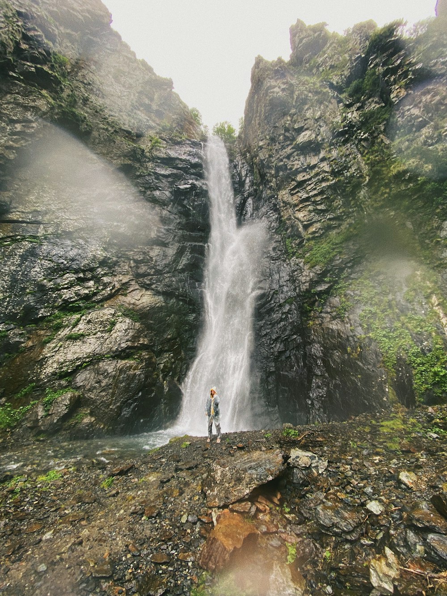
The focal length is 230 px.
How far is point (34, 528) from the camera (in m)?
3.764
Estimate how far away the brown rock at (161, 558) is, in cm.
307.2
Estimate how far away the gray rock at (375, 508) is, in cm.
343.8
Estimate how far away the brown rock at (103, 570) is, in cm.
293.6
